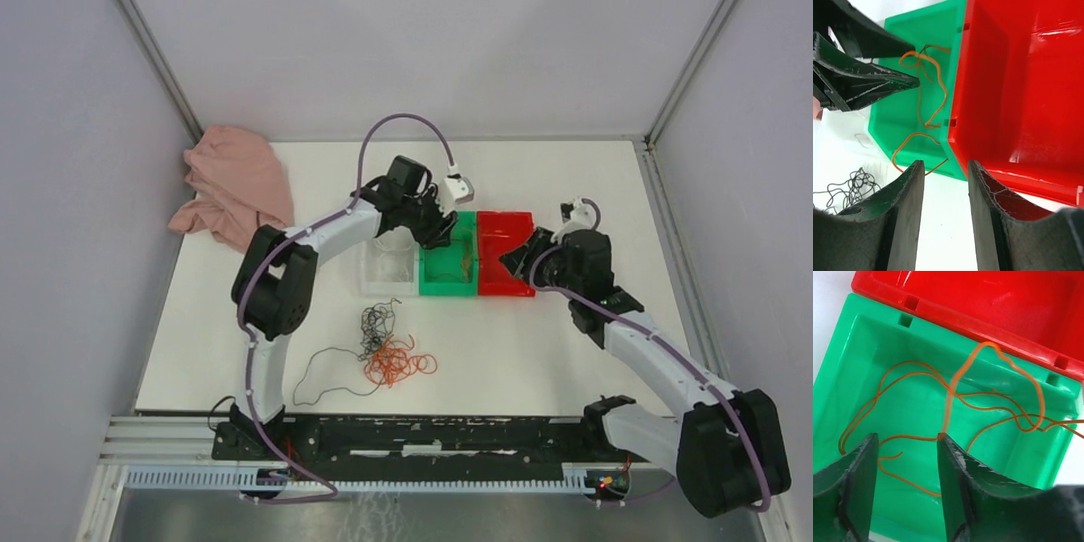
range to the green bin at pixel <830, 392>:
126 mm
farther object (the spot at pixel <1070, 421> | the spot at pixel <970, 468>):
the spot at pixel <1070, 421>
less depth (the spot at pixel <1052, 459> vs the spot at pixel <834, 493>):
the spot at pixel <834, 493>
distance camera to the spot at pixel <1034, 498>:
43 mm
